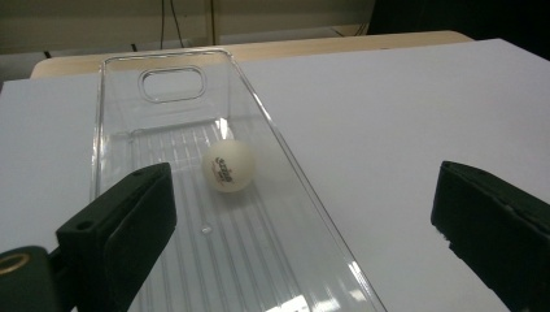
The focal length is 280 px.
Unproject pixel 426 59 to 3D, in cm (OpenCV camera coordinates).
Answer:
(24.2, -15.6, 45.0)

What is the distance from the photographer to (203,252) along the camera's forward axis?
7.48 inches

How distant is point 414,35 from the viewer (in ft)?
1.897

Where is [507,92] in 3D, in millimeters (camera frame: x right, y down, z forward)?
(332, -90, 398)

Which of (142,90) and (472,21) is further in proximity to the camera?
(472,21)

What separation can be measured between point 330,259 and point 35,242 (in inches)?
7.80

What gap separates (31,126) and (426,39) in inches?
25.72

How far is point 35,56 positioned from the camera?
1.176 m

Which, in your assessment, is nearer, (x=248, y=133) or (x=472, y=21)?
(x=248, y=133)

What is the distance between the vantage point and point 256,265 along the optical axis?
0.187 metres

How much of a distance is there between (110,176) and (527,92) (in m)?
0.539

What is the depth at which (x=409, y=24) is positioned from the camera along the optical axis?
120.8cm

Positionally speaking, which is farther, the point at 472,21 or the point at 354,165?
the point at 472,21

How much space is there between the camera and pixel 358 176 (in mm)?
253

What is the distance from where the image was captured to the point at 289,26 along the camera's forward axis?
4.989 feet

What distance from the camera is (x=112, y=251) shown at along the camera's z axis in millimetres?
61

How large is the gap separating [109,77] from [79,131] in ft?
0.259

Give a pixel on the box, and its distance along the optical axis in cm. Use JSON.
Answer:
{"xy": [162, 130], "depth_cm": 26.7}
